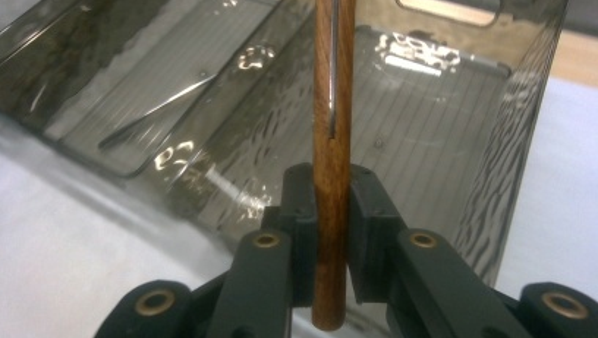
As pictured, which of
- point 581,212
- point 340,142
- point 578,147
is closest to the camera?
point 340,142

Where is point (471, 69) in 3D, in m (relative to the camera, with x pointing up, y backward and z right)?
(0.090, -0.287, 0.156)

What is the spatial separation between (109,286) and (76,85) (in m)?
0.199

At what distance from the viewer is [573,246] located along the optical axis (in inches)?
8.32

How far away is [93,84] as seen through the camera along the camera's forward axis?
0.306 meters

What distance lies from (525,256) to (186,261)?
0.229 m

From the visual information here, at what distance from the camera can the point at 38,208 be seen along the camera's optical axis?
0.820 ft

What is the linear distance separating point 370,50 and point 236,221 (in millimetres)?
203

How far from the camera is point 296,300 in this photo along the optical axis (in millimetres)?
76

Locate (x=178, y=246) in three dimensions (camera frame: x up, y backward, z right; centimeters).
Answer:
(-5.6, -22.8, -8.7)

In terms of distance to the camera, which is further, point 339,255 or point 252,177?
point 252,177

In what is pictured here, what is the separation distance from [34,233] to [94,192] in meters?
0.050

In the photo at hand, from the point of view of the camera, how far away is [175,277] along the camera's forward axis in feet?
0.715

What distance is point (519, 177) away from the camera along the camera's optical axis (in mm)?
153

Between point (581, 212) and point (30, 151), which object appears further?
point (30, 151)

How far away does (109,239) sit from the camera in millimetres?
234

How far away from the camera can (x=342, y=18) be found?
0.083 m

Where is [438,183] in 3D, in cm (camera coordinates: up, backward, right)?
(-1.1, -23.7, 10.4)

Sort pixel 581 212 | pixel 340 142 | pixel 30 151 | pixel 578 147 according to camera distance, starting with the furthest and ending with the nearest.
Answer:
pixel 30 151 > pixel 578 147 > pixel 581 212 > pixel 340 142

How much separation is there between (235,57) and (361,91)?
123mm

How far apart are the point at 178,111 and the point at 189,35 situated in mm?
101

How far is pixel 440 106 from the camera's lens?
0.885ft
